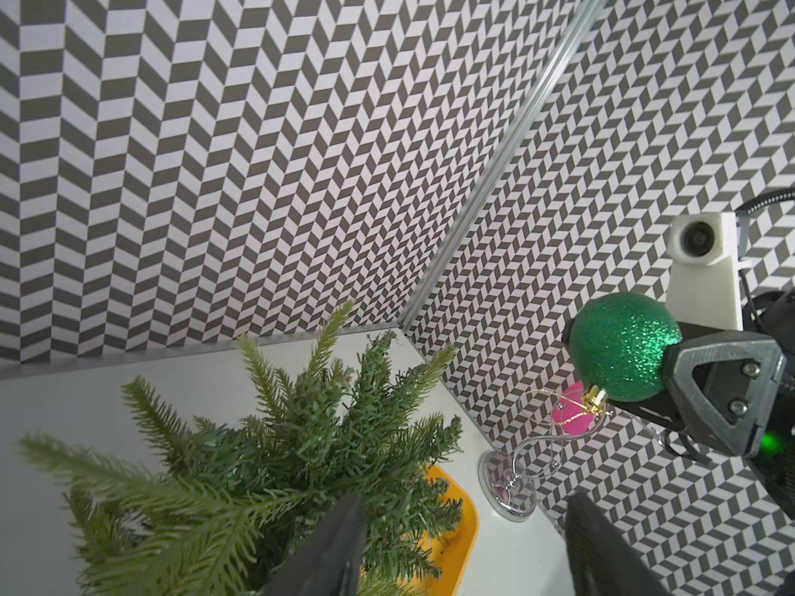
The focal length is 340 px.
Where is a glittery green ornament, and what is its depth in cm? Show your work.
Pixel: (623, 330)
Edge pixels: (606, 389), (640, 294)
Span in the image = √((640 - 606)² + (389 - 294)²) = 101 px
Physical span ≈ 5.2 cm
Depth = focal length × physical span / span in the image = 340 × 5.2 / 101 = 17.5 cm
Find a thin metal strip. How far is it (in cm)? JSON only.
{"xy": [459, 227], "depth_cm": 88.5}
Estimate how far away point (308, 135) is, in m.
0.491
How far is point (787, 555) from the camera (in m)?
0.585
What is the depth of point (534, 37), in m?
0.658
